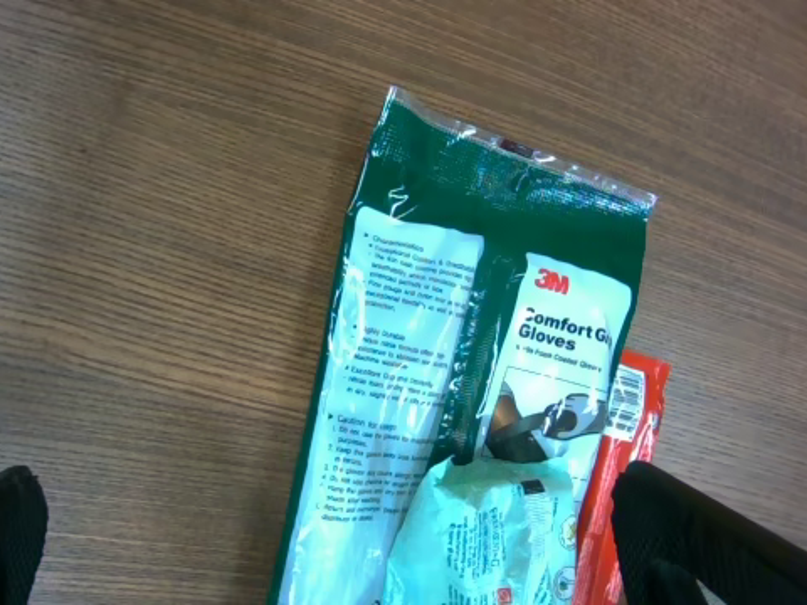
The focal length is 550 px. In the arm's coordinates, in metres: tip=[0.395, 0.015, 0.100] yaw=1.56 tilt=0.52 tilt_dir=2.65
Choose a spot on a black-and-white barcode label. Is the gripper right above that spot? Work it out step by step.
Black-and-white barcode label: pixel (629, 380)
Where the gripper would land: (250, 394)
Offset right in the image ≈ 0.165 m
Offset up in the image ≈ 0.001 m
Image right, in the arm's axes = (cos(yaw), sin(yaw)) = (cos(1.56), sin(1.56)) = (0.011, 1.000)
Image up, in the arm's axes = (-sin(yaw), cos(yaw)) = (-1.000, 0.011)
Move = offset right * image right + offset up * image up = 0.165 * (0.011, 1.000) + 0.001 * (-1.000, 0.011) = (0.001, 0.165) m
Goal = tip + move = (0.395, 0.015) + (0.001, 0.165) = (0.396, 0.180) m
Distance to move = sqrt(0.001^2 + 0.165^2) = 0.165 m
Lined up (within 0.02 m)? 0.165 >= 0.02, so no
